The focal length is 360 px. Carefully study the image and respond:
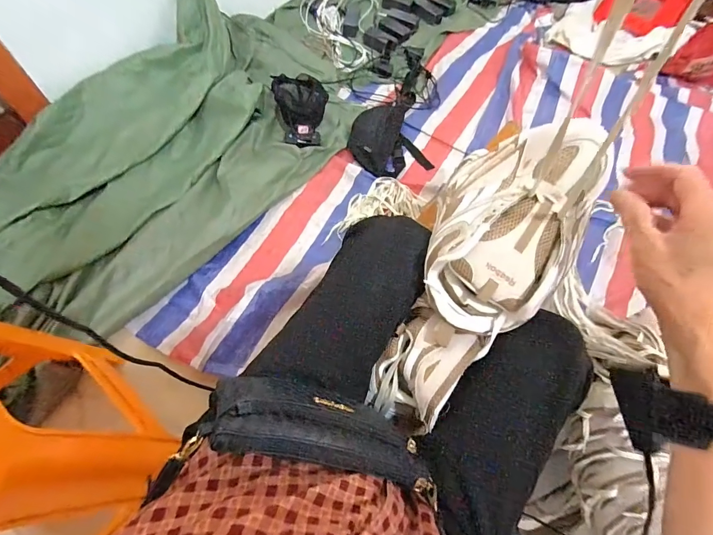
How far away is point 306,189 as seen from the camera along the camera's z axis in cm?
104.9

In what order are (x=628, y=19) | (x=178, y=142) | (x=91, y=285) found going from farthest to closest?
(x=628, y=19) → (x=178, y=142) → (x=91, y=285)

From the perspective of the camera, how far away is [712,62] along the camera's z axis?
4.197 feet

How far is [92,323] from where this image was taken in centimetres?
79.1

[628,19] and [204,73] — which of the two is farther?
[628,19]

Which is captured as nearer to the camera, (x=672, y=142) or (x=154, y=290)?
(x=154, y=290)

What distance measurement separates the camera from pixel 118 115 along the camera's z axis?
3.308 feet

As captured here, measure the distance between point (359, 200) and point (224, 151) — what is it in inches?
16.34

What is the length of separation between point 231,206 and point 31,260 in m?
0.439

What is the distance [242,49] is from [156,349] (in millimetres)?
1034

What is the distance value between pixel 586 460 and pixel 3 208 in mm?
1282

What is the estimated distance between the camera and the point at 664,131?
1.225 m

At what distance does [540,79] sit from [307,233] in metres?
1.017

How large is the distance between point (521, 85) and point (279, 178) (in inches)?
35.95

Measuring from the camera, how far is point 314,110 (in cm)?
110.4

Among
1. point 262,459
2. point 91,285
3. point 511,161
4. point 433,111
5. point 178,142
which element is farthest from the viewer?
point 433,111

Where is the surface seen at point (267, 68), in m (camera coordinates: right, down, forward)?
(-0.302, -0.676, 1.226)

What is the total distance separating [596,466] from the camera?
21.25 inches

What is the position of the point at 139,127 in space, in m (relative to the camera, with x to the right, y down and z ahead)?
(-0.611, -0.395, 1.015)

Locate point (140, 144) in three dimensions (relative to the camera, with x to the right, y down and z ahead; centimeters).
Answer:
(-60.3, -34.3, 100.5)

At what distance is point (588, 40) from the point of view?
1406mm

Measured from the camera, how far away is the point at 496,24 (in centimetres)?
143.7

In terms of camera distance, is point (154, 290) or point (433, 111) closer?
point (154, 290)
